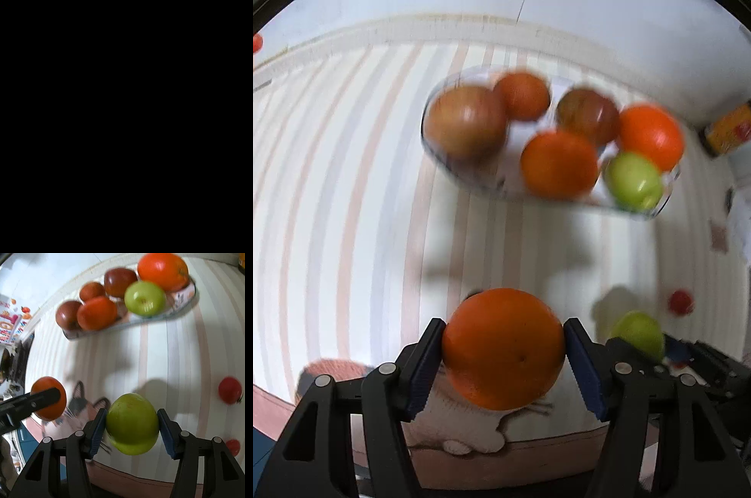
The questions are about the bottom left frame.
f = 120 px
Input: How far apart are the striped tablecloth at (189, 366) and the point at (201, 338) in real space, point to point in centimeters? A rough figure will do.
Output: roughly 5 centimeters
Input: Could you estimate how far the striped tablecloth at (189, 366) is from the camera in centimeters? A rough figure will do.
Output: roughly 13 centimeters
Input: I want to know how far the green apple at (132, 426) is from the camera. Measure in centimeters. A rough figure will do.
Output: roughly 9 centimeters
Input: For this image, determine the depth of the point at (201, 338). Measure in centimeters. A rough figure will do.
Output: roughly 13 centimeters
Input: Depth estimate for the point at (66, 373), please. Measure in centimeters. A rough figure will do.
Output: roughly 24 centimeters
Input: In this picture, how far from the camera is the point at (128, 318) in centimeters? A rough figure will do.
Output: roughly 17 centimeters
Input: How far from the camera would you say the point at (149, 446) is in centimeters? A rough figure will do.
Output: roughly 9 centimeters
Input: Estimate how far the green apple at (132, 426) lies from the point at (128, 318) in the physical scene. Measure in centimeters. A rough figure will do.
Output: roughly 16 centimeters
